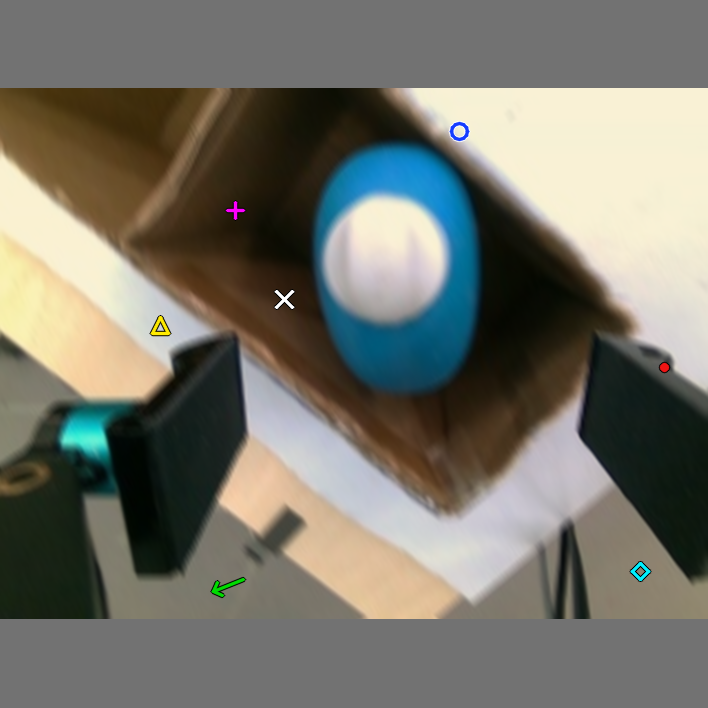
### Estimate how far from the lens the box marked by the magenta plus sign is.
roughly 234mm

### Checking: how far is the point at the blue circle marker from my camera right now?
roughly 285mm

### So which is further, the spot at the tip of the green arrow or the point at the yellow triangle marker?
the spot at the tip of the green arrow

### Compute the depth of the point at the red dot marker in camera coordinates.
roughly 84mm

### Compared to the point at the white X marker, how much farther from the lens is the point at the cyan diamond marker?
roughly 856mm

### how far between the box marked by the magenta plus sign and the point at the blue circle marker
roughly 146mm

